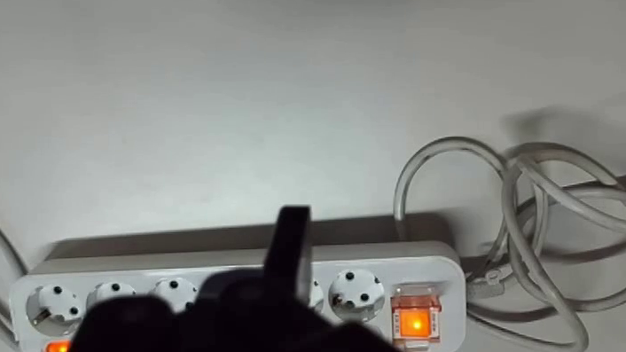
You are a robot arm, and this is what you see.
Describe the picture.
A dark gripper reaches over a white power strip with round sockets and a glowing orange switch, next to a coiled grey cable on a pale surface.
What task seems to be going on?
Handling a power strip
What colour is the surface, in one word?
Grey
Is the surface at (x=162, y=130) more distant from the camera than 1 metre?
no
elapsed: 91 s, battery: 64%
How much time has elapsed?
91 s
